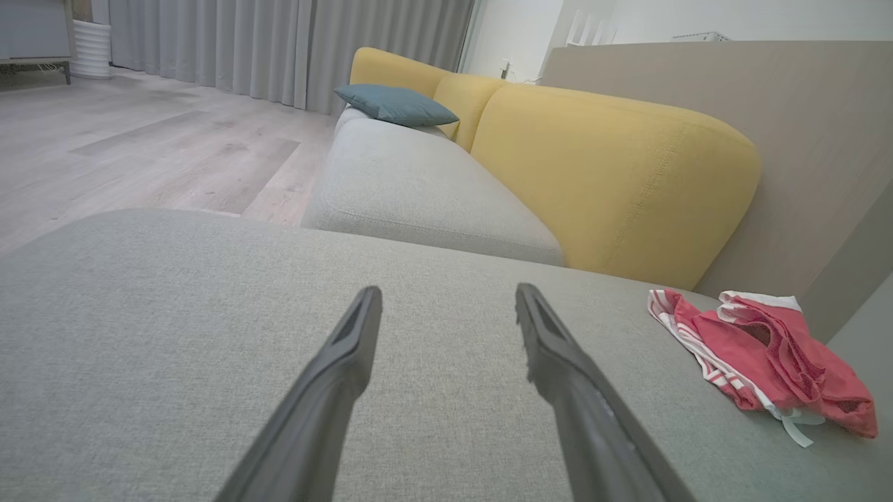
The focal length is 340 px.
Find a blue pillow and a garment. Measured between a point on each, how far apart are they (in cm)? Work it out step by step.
Blue pillow: at (395, 105), depth ≈ 159.5 cm
Garment: at (779, 374), depth ≈ 32.7 cm
Difference in the image plane ≈ 103.9 cm
Depth difference = 159.5 − 32.7 = 126.8 cm
Straight-line distance = √(difference in the image plane² + depth difference²) = √(103.9² + 126.8²) = 163.9 cm
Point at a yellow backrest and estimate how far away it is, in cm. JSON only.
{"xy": [631, 171], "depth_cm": 68.2}
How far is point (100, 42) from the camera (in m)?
2.239
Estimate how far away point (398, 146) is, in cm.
105.6
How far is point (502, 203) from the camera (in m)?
0.844
